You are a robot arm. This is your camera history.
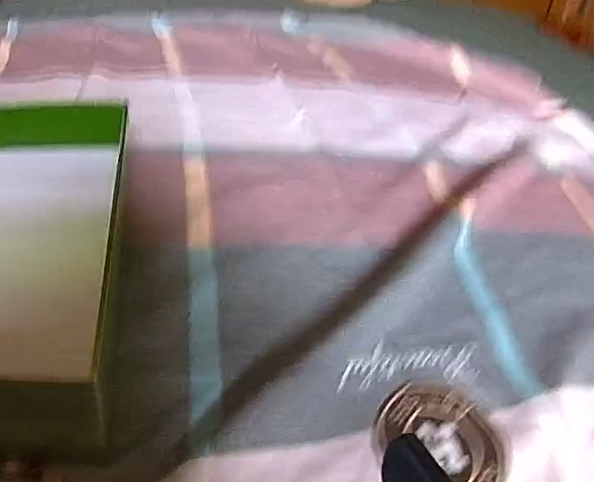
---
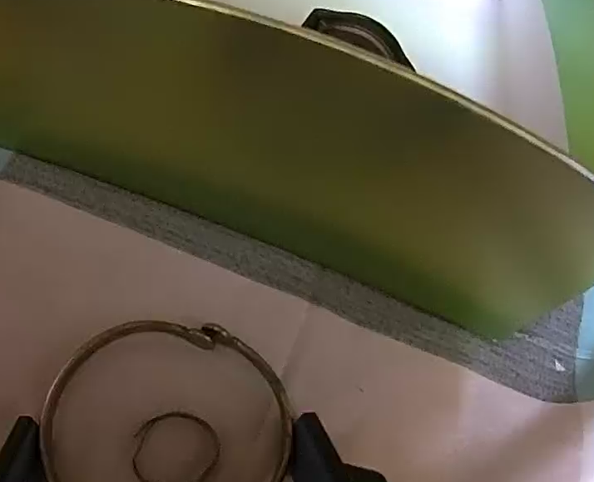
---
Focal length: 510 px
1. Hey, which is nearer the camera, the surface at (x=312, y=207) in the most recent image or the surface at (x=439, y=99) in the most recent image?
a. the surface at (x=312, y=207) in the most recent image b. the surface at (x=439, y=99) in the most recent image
b
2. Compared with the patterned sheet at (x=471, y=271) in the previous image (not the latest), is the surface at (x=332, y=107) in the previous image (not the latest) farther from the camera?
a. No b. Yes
b
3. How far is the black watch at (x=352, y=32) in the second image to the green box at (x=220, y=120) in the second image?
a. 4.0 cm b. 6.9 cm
b
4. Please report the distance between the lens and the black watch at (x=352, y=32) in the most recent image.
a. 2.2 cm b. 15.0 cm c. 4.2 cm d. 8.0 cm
b
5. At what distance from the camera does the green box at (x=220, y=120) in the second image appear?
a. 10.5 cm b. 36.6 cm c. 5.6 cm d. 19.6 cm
a
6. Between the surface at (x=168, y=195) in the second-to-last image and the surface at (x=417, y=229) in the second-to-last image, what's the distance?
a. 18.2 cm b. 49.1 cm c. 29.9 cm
a
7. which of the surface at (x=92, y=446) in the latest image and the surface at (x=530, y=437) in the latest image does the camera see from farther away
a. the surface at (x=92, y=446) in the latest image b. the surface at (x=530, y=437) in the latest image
b
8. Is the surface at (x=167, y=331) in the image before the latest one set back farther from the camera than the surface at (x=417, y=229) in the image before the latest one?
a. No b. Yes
a
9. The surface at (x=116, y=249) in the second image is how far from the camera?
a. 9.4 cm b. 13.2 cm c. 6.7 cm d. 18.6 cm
b
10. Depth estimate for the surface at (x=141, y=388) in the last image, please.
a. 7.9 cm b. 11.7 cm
b
